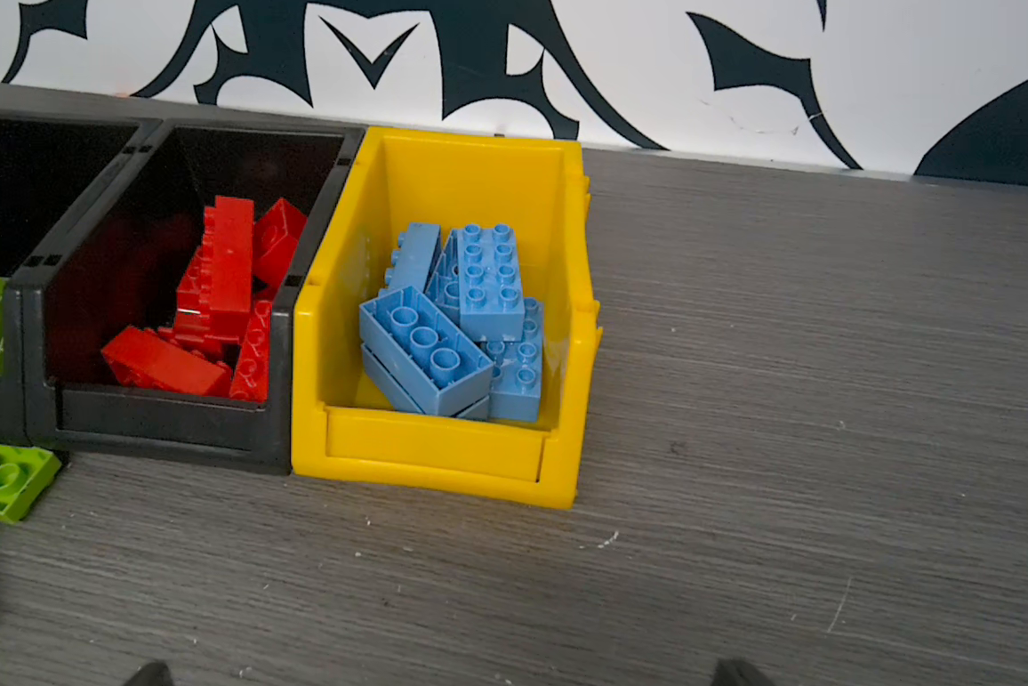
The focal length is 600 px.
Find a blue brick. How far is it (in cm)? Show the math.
Location: (411, 337)
Edge pixels: (380, 296), (469, 405)
Size in pixels = √((469 − 380)² + (405 − 296)²) = 141 px
Physical size ≈ 6.8 cm
Depth = focal length × physical size / size in pixels = 600 × 6.8 / 141 = 28.9 cm
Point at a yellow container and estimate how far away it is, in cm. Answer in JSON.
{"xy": [435, 178], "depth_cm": 33.9}
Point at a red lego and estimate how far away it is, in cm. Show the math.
Location: (281, 226)
Edge pixels: (260, 279), (288, 202)
Size in pixels = √((288 − 260)² + (279 − 202)²) = 82 px
Physical size ≈ 4.2 cm
Depth = focal length × physical size / size in pixels = 600 × 4.2 / 82 = 30.7 cm
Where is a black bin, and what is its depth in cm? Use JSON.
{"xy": [108, 286], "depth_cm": 29.2}
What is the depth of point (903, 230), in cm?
40.8
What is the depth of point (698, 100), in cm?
46.0
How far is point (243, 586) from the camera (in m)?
0.253
